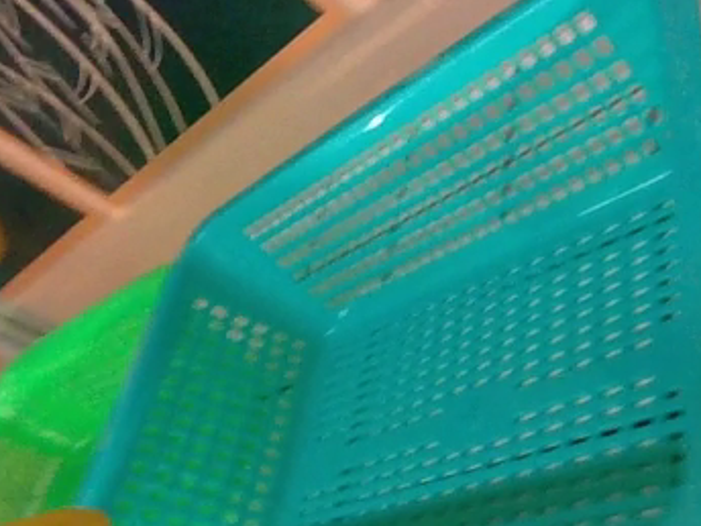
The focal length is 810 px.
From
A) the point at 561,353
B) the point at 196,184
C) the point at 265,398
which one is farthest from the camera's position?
the point at 196,184

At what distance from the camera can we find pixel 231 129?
2.141 feet

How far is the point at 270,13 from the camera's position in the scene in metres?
0.557

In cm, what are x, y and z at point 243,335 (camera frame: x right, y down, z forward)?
(-6.4, 4.4, 50.5)

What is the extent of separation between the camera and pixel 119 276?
0.850 meters

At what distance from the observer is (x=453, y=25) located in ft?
1.747

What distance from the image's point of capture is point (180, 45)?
23.46 inches

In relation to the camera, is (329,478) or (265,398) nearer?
(329,478)

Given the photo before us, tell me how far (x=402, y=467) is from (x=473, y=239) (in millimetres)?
126

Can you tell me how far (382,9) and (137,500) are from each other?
1.103ft

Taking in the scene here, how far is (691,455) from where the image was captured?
0.169 meters

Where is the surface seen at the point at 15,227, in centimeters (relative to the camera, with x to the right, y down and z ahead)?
(-32.3, -3.5, 81.8)

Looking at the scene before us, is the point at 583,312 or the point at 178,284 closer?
the point at 583,312

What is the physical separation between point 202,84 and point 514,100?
0.319 metres

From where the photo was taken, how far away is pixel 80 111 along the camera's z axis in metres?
0.672

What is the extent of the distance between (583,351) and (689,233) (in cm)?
15.7

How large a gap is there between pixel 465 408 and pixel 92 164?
17.94 inches

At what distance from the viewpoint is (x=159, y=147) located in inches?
27.02

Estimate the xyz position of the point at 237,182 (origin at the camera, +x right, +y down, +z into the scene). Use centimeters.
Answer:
(-9.5, -6.9, 70.0)

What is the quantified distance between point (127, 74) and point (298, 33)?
5.82 inches

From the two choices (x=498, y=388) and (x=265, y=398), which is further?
(x=265, y=398)

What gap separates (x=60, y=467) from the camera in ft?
2.510

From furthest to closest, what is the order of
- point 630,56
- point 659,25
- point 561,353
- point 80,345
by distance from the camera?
point 80,345 > point 561,353 > point 630,56 > point 659,25
